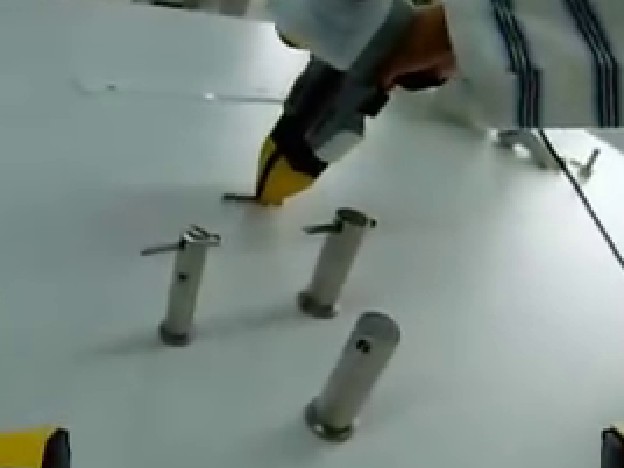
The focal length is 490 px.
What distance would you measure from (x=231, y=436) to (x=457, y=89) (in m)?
0.84

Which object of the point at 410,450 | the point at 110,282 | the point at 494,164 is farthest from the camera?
the point at 494,164

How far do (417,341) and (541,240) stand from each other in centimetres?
30.6

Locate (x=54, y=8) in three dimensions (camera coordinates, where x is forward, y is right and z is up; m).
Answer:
(0.774, -0.493, 0.424)

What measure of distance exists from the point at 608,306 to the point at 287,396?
385 mm

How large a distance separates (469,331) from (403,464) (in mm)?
138

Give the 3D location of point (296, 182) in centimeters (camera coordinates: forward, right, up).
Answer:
(37.4, -1.1, 3.9)

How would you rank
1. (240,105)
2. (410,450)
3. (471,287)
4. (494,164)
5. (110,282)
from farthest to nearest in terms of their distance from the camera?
(494,164), (240,105), (471,287), (110,282), (410,450)

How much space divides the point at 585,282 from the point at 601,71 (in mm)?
296

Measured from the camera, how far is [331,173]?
492 millimetres

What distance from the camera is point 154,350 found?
0.760ft

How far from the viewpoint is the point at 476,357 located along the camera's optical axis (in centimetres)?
31.0

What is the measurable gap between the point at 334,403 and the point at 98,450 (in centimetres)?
10.5

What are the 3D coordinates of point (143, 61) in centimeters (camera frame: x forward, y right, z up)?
(61.9, -23.3, 23.4)

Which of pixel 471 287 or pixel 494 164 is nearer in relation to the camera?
pixel 471 287

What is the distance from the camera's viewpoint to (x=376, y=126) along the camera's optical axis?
69.4cm

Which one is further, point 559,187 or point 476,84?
point 559,187

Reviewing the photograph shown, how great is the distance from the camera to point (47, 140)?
1.196 feet

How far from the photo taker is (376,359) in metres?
0.20

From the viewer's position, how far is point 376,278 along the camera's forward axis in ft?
1.16

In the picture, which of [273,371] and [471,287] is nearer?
[273,371]

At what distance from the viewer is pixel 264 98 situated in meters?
0.64

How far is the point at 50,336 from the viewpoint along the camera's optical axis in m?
0.21
